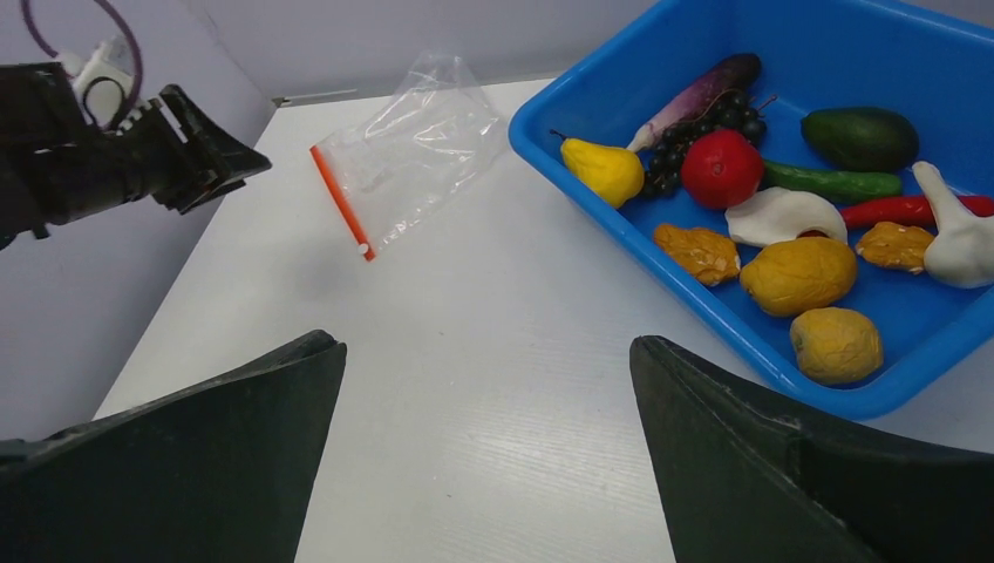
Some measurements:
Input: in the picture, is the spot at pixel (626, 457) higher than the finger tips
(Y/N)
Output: N.
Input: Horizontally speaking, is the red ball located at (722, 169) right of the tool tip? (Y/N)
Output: Y.
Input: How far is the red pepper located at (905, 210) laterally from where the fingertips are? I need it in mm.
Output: right by 345
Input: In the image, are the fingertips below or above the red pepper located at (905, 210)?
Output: Below.
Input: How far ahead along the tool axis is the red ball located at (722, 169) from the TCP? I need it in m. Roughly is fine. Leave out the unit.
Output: 0.28
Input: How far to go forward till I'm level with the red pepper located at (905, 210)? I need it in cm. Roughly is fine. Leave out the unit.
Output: 23
